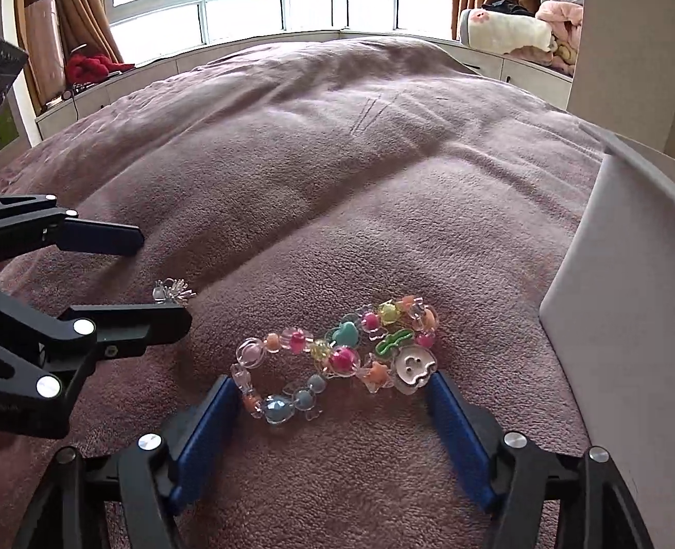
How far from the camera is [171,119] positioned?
27.0cm

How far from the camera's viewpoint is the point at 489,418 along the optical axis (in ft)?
0.257

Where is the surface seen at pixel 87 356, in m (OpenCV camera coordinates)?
(-0.077, 0.024, 0.072)

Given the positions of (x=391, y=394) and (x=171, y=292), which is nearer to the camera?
(x=391, y=394)

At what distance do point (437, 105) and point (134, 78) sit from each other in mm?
1425

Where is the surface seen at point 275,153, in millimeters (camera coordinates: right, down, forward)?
(-43, -85, 207)

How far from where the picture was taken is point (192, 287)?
0.142 metres

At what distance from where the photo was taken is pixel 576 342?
10.4cm

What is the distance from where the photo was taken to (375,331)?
0.121 meters

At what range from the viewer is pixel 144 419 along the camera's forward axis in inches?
3.76

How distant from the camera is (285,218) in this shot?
0.585 ft

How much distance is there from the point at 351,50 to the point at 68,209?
1.420 feet

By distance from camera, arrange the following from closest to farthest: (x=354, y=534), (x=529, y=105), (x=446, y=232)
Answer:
1. (x=354, y=534)
2. (x=446, y=232)
3. (x=529, y=105)

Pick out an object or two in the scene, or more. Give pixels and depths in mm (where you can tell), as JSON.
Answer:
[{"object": "white open box", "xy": [643, 343]}, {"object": "colourful beaded bracelet", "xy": [334, 358]}, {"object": "brooch", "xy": [172, 291], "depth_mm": 134}]

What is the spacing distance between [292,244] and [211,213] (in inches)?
2.03

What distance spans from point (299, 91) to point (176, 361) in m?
0.316

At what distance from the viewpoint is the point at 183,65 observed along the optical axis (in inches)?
44.57

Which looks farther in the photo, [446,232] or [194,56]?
[194,56]
